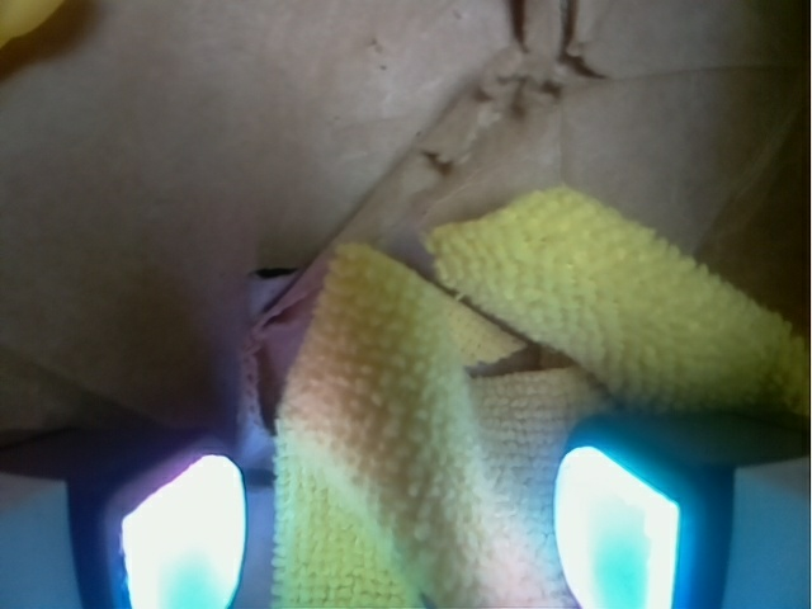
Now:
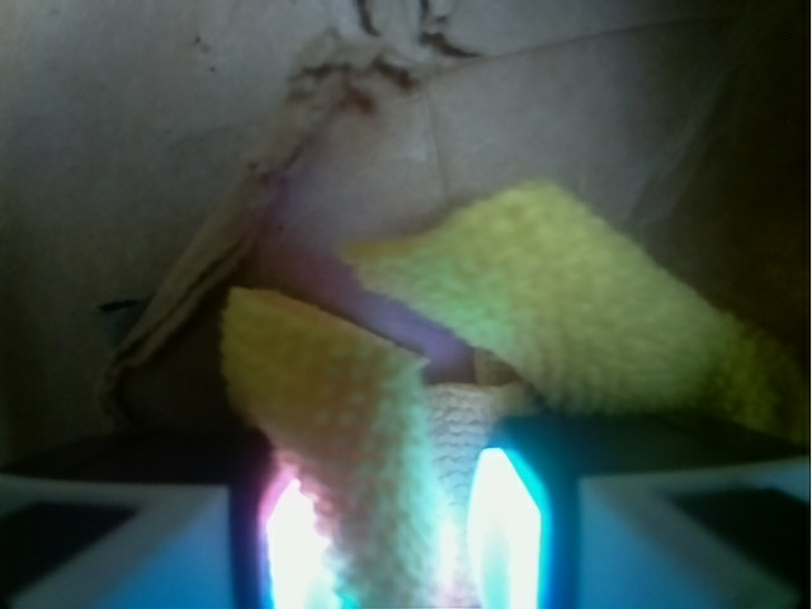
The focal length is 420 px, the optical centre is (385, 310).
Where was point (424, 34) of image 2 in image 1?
[564, 56]
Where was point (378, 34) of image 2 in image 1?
[528, 52]
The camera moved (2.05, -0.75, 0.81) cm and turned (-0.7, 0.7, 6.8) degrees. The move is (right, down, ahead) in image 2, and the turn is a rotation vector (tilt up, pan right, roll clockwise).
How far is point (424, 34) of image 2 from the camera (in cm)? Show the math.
In image 1: (564, 56)
Lens distortion: too large to triangulate
Estimated depth ≈ 6.7 cm
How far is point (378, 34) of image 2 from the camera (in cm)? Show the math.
In image 1: (528, 52)
Lens distortion: too large to triangulate
Estimated depth ≈ 6.6 cm
